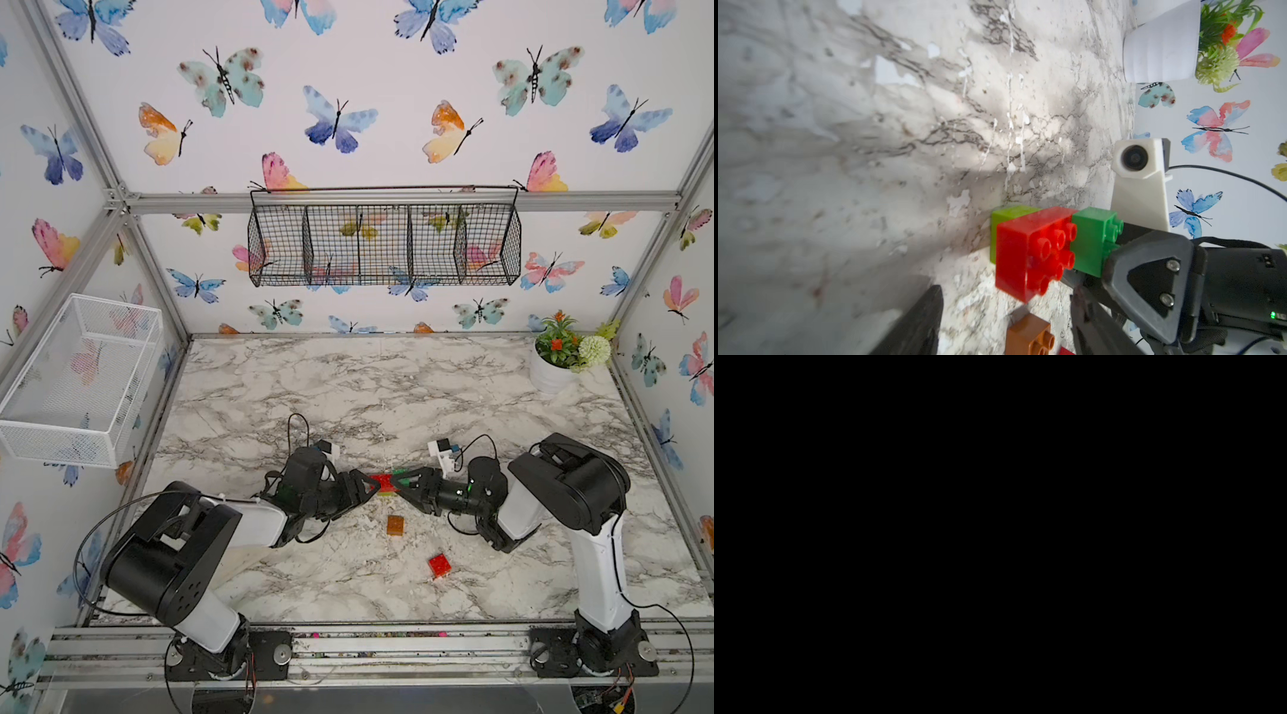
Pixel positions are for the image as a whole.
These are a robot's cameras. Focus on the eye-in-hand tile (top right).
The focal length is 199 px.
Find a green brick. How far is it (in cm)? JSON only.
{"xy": [1093, 240], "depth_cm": 11.4}
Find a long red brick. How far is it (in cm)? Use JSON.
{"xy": [1028, 255], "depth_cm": 8.9}
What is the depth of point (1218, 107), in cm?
52.8
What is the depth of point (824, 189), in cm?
6.4
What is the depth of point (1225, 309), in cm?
15.3
